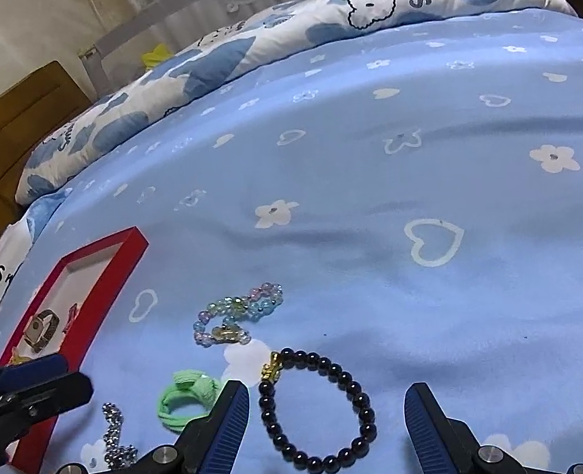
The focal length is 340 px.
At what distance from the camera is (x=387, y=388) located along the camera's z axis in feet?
0.46

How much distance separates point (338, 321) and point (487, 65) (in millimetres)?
451

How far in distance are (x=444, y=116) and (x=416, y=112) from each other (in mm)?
35

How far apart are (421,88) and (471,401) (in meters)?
0.39

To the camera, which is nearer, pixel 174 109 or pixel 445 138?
pixel 445 138

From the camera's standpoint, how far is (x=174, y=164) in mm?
540

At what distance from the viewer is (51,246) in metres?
0.62

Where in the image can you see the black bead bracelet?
(316, 408)

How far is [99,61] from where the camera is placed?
1460 mm

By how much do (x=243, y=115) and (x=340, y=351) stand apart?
1.639 feet

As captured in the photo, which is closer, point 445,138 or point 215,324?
point 215,324

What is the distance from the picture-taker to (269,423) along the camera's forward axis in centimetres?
15.2

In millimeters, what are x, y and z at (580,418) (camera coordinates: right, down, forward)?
(112, 65, 83)

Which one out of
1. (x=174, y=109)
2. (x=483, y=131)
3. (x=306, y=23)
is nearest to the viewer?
(x=483, y=131)

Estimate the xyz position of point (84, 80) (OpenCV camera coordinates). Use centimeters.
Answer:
(-115.4, -92.5, 151.3)

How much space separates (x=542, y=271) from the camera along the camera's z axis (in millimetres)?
150

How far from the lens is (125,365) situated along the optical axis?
0.777 ft

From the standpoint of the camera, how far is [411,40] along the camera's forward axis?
60.9 cm
